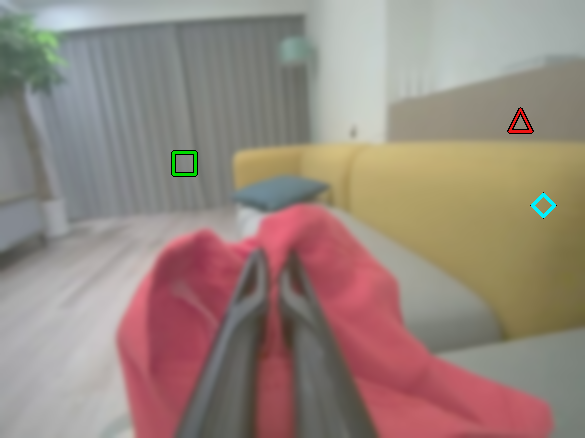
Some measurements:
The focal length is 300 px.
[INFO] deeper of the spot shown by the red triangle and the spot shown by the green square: spot shown by the green square
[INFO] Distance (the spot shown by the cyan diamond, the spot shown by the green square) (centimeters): 347.9
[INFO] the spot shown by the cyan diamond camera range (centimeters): 61.3
